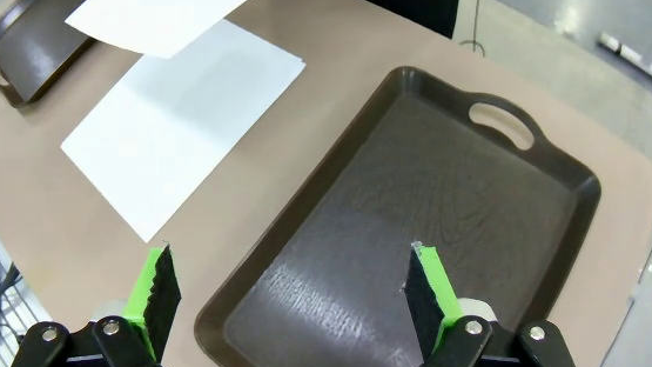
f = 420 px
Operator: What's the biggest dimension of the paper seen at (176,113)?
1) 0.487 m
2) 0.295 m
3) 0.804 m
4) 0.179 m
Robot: 2)
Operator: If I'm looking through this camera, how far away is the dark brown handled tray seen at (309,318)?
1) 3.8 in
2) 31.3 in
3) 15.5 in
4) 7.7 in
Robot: 3)
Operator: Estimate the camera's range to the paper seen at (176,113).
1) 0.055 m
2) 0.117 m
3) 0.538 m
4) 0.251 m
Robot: 3)
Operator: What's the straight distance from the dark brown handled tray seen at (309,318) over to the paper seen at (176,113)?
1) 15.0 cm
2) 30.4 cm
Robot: 2)
